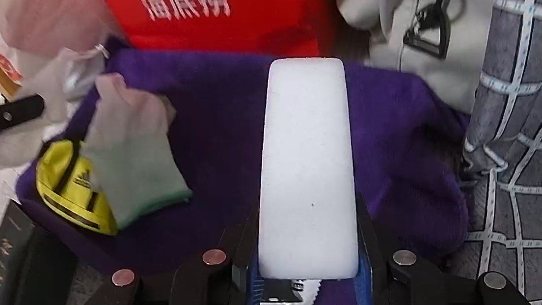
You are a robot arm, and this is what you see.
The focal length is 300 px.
Judging by the image, how wide do you think the white sponge is?
A. 2.3 inches B. 0.6 inches C. 4.6 inches D. 1.1 inches
Answer:
D. 1.1 inches
What's the range from the camera to the white sponge?
A. 2.1 inches B. 3.6 inches
Answer:
B. 3.6 inches
